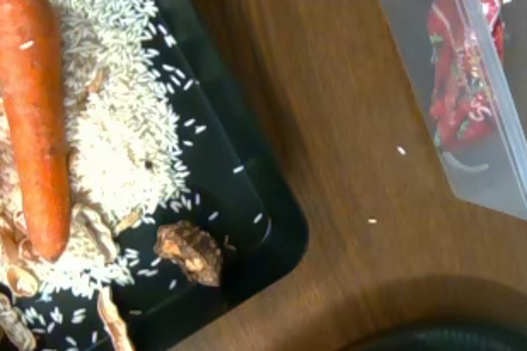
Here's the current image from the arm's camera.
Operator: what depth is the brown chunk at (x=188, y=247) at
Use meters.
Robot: roughly 0.307 meters
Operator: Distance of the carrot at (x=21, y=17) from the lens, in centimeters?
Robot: roughly 24.9 centimeters
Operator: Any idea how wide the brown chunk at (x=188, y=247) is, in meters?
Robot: roughly 0.024 meters
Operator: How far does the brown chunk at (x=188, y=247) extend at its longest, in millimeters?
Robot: roughly 42 millimeters
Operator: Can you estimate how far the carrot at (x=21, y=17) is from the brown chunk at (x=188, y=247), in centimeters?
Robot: roughly 13.7 centimeters
